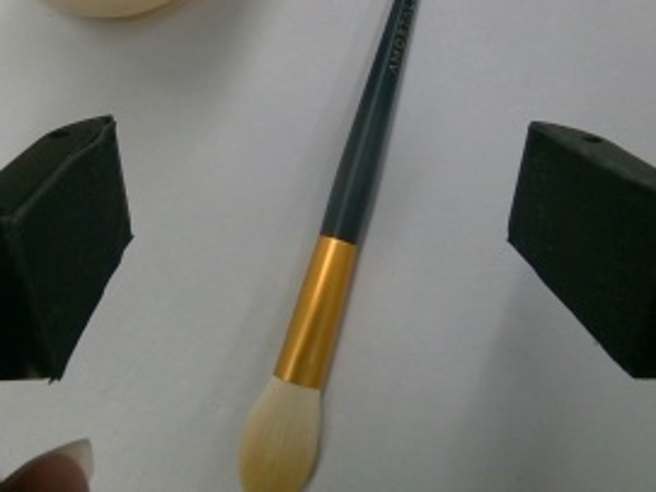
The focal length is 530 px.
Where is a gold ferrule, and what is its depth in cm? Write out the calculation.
Location: (311, 342)
Edges: (296, 384), (342, 244)
Size in pixels = sqrt((342 - 296)**2 + (384 - 244)**2) = 147 px
Physical size ~ 4.5 cm
Depth = focal length * physical size / size in pixels = 530 * 4.5 / 147 = 16.2 cm
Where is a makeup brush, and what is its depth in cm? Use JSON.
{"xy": [284, 420], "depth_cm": 15.7}
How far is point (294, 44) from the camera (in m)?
0.19
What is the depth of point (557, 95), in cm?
17.3
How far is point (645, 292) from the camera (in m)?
0.08
